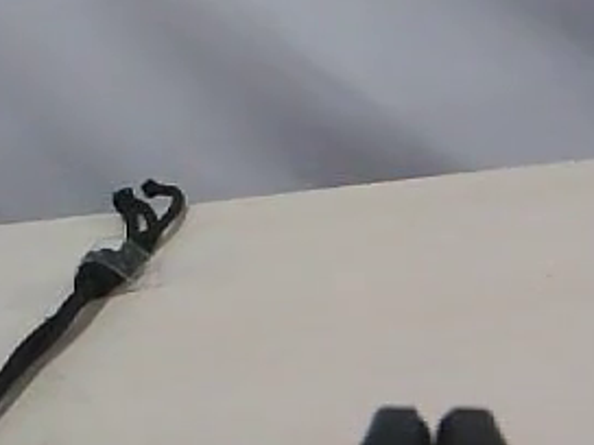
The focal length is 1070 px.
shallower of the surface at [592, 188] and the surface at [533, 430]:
the surface at [533, 430]
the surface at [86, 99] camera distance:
104.2 cm
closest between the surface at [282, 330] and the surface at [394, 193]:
the surface at [282, 330]
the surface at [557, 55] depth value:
92.5 cm
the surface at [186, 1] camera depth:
97.7 cm
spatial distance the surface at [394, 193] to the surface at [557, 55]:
29.9 cm
